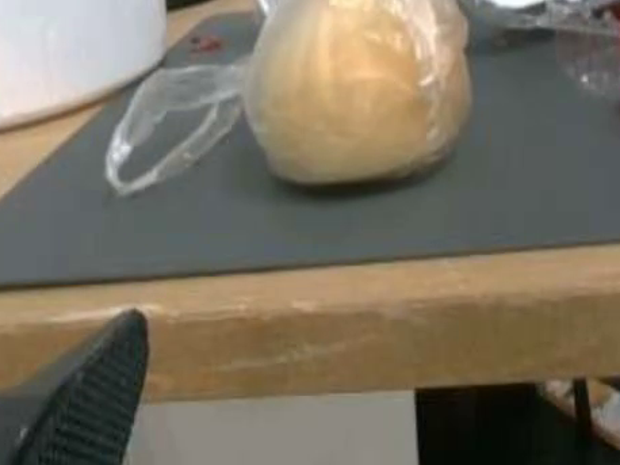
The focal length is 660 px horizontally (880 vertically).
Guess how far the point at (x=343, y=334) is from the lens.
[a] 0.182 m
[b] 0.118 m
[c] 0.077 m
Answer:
[a]
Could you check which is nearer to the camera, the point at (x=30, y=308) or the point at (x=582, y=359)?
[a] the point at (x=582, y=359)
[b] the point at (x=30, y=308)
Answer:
[a]
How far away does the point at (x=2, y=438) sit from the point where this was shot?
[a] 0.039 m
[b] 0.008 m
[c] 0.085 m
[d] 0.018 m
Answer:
[c]
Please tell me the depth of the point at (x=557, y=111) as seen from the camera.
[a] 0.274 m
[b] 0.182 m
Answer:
[a]
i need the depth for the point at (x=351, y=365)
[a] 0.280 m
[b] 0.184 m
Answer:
[b]
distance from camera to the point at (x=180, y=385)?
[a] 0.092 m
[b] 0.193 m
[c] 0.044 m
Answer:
[b]
